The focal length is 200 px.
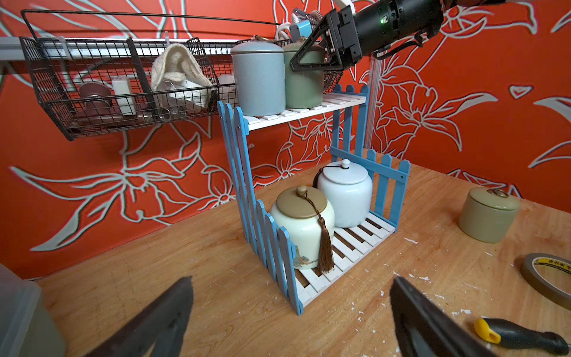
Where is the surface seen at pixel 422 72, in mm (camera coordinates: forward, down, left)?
(722, -339, -482)

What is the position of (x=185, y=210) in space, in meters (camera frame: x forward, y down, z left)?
(0.563, 0.099, 0.293)

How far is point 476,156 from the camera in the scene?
66.6cm

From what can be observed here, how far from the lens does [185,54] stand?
0.349 meters

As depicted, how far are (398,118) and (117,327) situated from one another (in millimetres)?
1002

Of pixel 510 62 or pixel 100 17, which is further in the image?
pixel 510 62

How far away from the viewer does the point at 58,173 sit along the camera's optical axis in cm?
39.3

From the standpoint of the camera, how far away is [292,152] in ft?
2.446

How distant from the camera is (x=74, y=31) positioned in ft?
1.146

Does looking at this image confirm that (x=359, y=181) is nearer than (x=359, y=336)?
No

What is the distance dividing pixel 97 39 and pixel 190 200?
0.367 meters

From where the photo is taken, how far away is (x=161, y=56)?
0.323m

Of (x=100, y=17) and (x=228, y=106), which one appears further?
(x=100, y=17)

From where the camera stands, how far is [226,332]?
0.307 m

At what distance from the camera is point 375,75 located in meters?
0.866

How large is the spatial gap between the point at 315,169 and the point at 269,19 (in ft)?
1.535

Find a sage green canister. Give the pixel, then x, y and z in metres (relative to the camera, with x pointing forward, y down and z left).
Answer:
(301, 87), at (0.327, -0.130, -0.020)

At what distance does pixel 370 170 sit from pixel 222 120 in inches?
13.47
